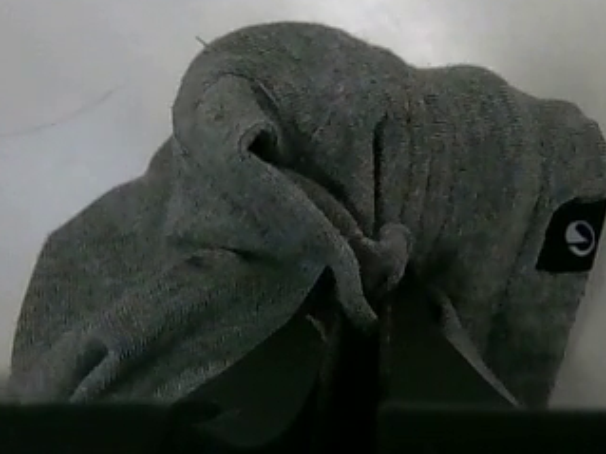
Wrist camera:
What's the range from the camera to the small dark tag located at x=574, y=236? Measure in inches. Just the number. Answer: 6.1
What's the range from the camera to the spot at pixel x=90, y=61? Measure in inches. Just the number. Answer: 7.6
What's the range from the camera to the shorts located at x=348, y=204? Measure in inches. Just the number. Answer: 5.4
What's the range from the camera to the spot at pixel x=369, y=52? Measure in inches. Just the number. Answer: 5.9
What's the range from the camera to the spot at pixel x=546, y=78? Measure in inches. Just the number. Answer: 6.5
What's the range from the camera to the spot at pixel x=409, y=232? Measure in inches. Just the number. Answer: 5.5
